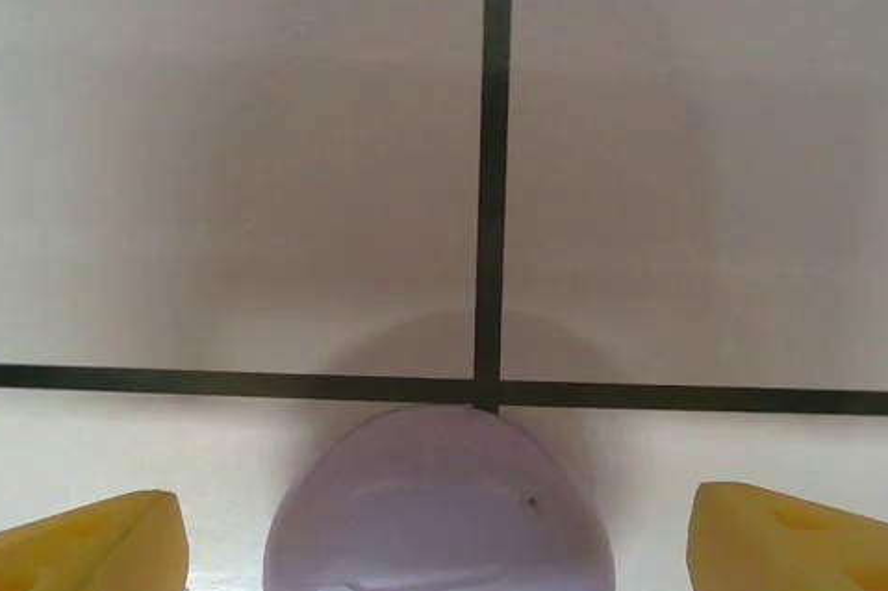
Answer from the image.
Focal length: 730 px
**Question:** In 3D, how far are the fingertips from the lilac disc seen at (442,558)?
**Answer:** roughly 0.005 meters

